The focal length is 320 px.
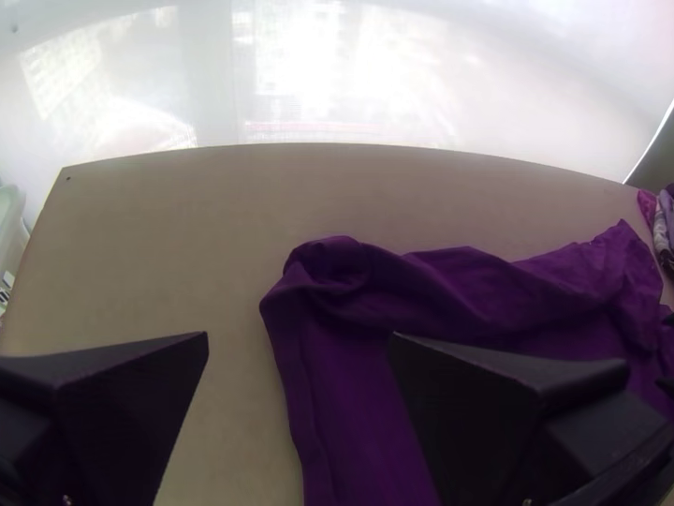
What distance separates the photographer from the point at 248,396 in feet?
0.654

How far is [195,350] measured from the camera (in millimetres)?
90

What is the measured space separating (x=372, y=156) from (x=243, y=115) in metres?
0.286

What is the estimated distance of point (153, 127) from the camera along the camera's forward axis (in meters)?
0.485

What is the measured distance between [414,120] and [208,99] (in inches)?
15.05

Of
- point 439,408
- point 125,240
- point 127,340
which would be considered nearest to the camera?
point 439,408

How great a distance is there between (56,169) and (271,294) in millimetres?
633

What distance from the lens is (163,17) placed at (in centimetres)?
33.5

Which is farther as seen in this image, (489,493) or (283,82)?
(283,82)

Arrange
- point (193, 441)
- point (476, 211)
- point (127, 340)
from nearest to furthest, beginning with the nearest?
point (193, 441) < point (127, 340) < point (476, 211)

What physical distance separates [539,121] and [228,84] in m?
0.671

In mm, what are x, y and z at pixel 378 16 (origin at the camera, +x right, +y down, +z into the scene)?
(79, -372, 409)

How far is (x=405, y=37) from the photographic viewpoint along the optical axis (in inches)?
17.43

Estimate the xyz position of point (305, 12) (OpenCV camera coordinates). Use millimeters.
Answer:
(-35, -364, 389)

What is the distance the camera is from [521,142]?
25.51 inches

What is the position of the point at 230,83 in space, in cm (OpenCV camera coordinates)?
(-16.8, -28.3, 46.3)

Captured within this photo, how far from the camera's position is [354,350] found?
0.225 meters

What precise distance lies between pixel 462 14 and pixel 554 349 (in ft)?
1.693

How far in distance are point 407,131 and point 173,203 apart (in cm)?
47.8

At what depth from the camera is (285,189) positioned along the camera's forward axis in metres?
0.312

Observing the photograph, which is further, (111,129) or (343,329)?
(111,129)

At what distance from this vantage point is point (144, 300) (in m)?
0.224

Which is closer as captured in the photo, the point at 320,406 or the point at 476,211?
the point at 320,406
